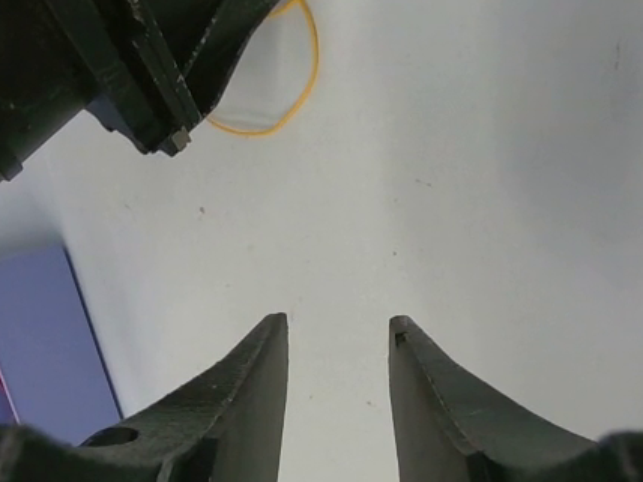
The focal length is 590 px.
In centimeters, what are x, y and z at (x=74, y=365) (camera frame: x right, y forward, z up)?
(-18.1, 43.2, -9.1)

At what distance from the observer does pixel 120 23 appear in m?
0.189

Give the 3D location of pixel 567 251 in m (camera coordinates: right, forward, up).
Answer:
(0.098, 0.231, -0.004)

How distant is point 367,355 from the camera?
0.303 meters

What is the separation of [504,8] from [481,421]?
0.618ft

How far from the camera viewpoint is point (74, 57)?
0.183 meters

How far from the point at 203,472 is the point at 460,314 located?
0.220 m

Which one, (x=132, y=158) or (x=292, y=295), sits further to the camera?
(x=132, y=158)

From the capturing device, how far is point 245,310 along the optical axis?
0.347 meters

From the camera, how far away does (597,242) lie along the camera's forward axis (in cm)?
22.3

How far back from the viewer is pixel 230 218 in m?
0.334

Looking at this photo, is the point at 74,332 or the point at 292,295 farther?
the point at 74,332

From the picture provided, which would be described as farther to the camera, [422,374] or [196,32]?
[196,32]

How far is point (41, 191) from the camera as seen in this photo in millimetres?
439

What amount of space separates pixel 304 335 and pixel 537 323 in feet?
0.427

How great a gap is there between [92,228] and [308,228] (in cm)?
19.0

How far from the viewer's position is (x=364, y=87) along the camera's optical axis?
264 millimetres
